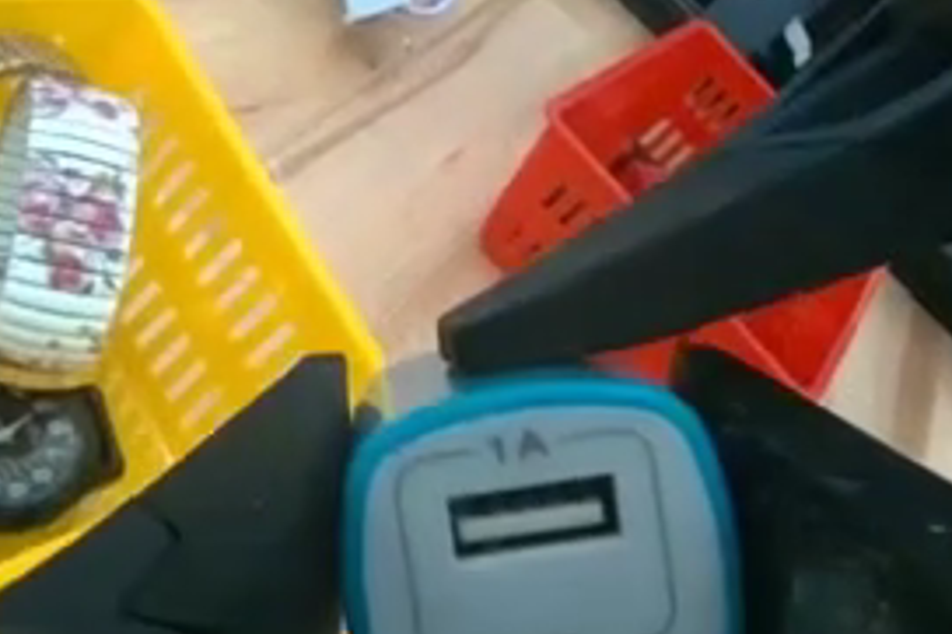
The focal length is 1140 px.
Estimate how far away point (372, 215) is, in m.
0.35
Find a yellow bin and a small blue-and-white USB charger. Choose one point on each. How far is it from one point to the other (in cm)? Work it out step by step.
Yellow bin: at (208, 173), depth ≈ 23.9 cm
Small blue-and-white USB charger: at (547, 565), depth ≈ 8.3 cm
Gap across the image ≈ 6.3 cm
Depth gap = 23.9 - 8.3 = 15.6 cm
Distance = sqrt(gap across the image^2 + depth gap^2) = sqrt(6.3^2 + 15.6^2) = 16.8 cm
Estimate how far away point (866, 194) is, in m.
0.09
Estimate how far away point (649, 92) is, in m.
0.43
